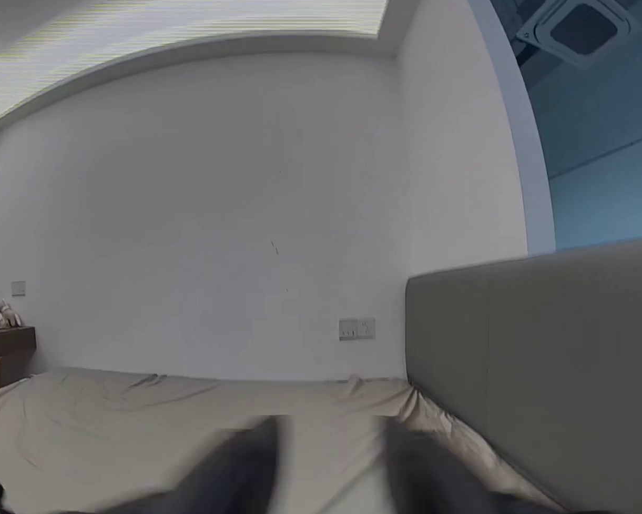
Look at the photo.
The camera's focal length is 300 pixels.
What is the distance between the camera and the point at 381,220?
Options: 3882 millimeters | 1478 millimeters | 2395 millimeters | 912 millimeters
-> 1478 millimeters
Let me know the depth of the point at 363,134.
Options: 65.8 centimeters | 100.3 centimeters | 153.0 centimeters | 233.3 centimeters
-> 153.0 centimeters
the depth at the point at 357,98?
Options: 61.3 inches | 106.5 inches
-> 61.3 inches
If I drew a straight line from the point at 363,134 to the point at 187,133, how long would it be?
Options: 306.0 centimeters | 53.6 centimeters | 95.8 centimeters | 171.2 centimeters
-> 95.8 centimeters
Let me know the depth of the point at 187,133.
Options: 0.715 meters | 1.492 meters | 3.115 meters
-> 1.492 meters
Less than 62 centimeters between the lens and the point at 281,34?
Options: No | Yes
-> No
